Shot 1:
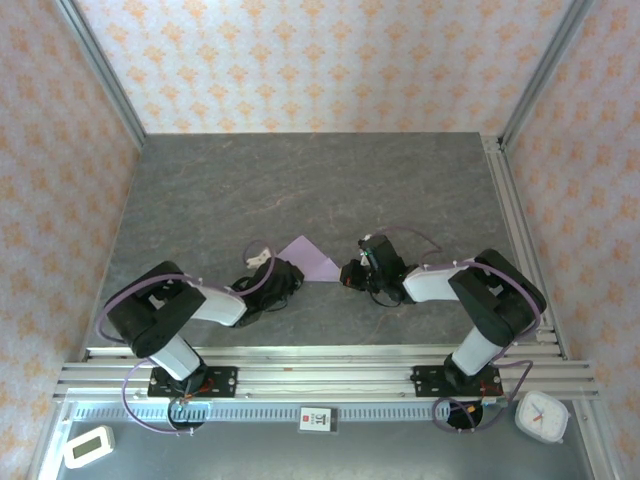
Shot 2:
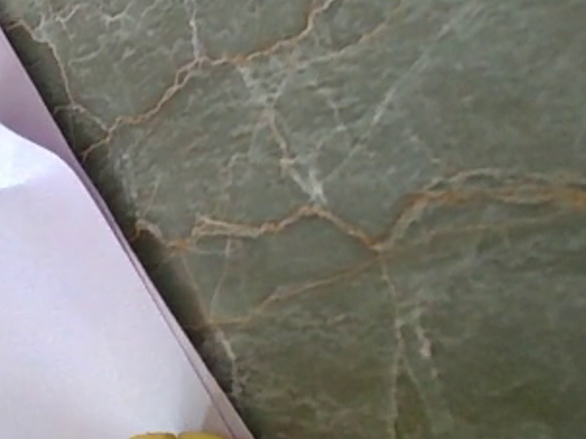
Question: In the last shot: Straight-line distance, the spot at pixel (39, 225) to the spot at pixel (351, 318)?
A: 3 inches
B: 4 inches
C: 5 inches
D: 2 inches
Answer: D

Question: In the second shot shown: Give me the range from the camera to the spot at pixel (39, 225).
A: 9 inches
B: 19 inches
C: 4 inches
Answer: C

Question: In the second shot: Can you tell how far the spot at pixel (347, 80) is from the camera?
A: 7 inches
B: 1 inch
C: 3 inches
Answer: C

